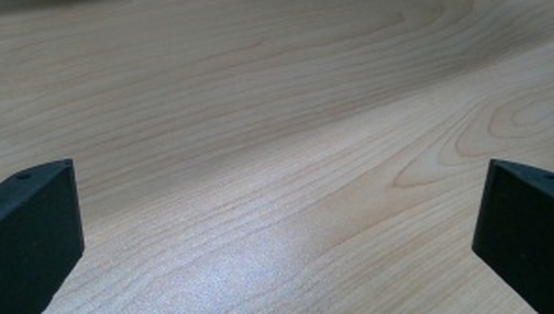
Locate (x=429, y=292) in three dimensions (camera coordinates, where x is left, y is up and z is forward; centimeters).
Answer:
(-5.2, -4.7, 14.7)

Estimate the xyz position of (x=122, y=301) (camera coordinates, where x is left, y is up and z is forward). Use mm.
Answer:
(47, -44, 120)

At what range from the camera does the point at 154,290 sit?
4.91 inches

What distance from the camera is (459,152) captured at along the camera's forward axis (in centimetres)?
21.7

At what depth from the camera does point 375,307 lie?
0.450 feet

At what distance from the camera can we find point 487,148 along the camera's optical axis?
0.224m

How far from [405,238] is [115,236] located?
0.359 feet

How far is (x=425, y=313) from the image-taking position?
0.140 meters

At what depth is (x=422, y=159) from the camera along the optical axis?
8.12 inches

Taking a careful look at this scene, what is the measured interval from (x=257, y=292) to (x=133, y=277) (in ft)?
0.131

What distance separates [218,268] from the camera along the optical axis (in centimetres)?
13.6

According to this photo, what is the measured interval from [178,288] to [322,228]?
60 mm

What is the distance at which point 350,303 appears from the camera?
0.447 ft

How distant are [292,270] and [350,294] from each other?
2.0 cm

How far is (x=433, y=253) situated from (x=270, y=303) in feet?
0.229

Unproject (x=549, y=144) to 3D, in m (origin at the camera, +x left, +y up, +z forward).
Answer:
(-0.147, 0.007, 0.236)

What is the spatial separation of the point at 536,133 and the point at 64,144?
0.248m

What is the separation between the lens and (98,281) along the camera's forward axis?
0.404 feet
